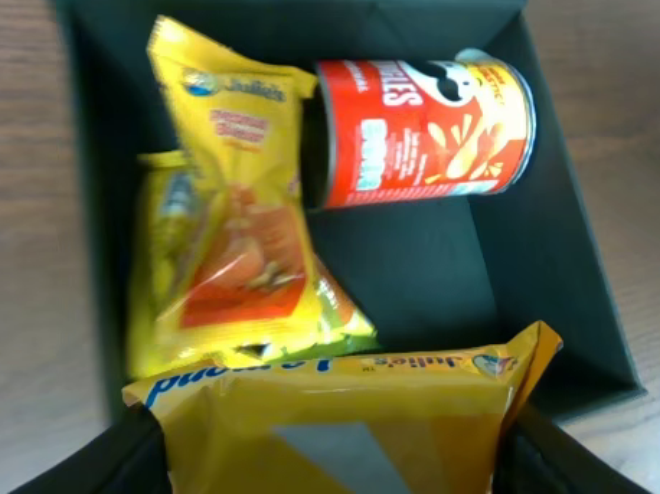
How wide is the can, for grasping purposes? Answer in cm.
6 cm
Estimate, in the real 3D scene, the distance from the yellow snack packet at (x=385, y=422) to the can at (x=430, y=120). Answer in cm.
15 cm
